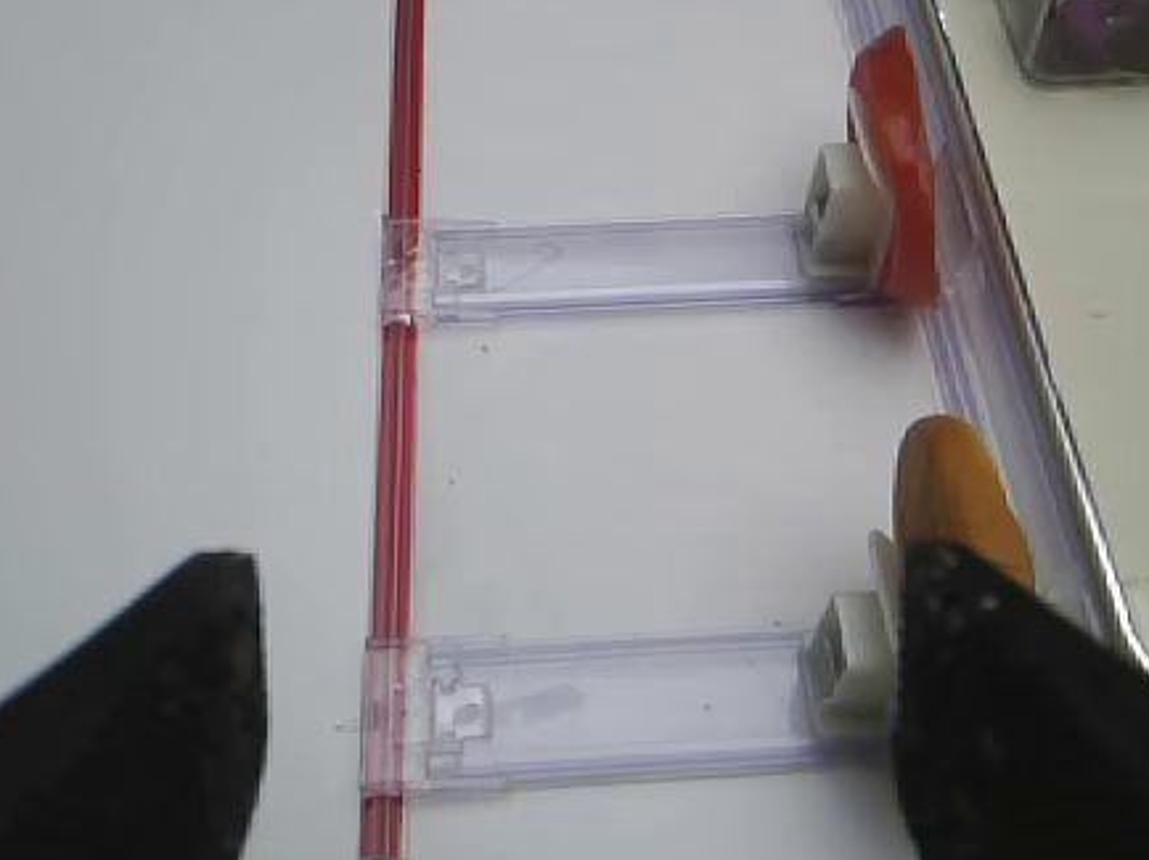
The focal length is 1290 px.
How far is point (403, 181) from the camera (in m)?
0.433
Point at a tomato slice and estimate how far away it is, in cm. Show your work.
Pixel: (890, 128)
Edges: (875, 41), (917, 303)
Size in the image = √((917 − 875)² + (303 − 41)²) = 265 px
Physical size ≈ 7.9 cm
Distance from the camera = focal length × physical size / size in the image = 1290 × 7.9 / 265 = 38.5 cm
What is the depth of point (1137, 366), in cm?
39.0
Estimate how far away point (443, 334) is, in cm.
39.9
